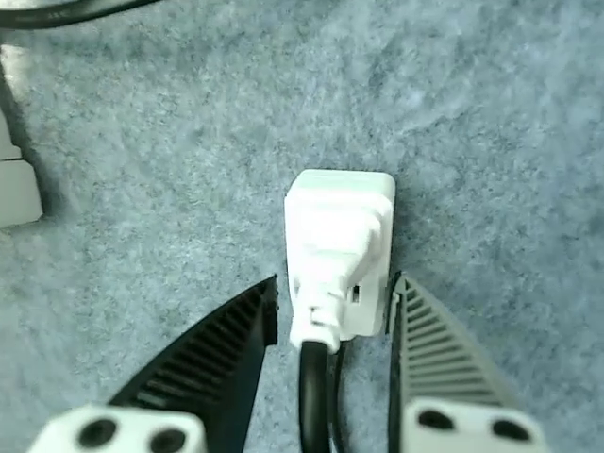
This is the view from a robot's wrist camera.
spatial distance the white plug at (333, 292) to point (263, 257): 0.047m
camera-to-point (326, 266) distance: 0.109m
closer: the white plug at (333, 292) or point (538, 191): The white plug at (333, 292)
